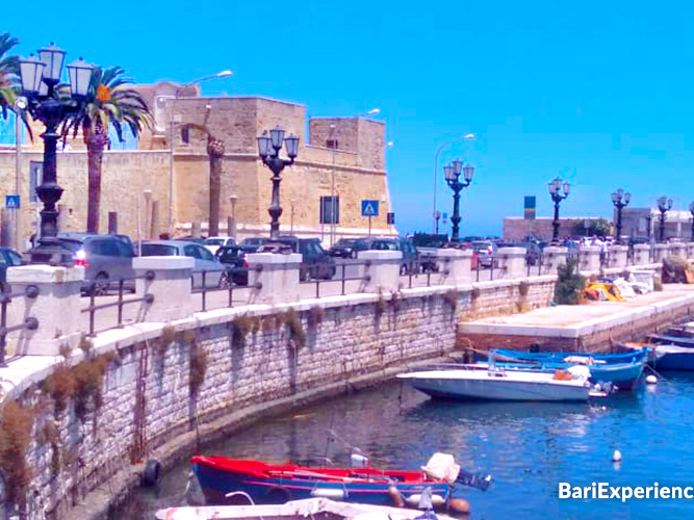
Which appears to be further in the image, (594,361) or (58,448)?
(594,361)

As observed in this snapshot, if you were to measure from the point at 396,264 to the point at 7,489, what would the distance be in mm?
18739

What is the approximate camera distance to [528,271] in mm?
40609

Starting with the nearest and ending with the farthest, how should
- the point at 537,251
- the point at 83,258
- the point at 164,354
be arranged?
the point at 164,354, the point at 83,258, the point at 537,251

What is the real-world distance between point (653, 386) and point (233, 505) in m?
19.1

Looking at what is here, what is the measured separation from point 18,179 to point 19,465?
34.4 metres

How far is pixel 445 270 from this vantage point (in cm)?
3322

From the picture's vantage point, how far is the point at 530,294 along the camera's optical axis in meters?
39.2

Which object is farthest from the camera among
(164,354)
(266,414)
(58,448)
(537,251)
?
(537,251)

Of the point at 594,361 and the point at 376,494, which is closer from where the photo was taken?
the point at 376,494

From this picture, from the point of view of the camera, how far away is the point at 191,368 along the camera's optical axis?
791 inches

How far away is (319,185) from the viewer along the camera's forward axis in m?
69.7

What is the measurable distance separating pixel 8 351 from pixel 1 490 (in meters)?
3.33

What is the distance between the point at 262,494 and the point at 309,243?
22199mm

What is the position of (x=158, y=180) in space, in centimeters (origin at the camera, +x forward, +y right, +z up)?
(6289, -1050, 444)

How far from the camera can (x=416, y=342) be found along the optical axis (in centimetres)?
3063

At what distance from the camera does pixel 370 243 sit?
1663 inches

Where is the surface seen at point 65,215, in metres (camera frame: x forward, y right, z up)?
(59.82, -14.94, 2.34)

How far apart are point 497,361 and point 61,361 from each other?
1756 centimetres

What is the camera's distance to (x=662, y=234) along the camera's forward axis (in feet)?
209

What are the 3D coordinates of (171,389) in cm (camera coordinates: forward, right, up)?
(1918, -299, -220)

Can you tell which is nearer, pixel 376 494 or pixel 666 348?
pixel 376 494

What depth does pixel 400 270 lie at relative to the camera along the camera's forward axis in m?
31.0
